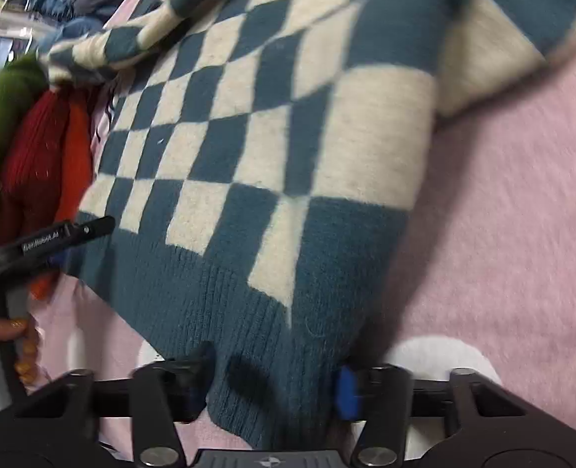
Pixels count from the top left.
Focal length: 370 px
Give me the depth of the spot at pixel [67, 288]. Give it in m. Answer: ~0.390 m
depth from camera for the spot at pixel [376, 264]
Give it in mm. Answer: ~113 mm
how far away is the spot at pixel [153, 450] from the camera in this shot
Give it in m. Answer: ~0.054 m
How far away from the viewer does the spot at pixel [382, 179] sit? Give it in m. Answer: ~0.109 m
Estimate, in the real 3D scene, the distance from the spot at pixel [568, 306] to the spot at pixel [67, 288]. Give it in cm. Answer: ~46.6 cm
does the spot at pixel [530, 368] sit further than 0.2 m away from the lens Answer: Nope
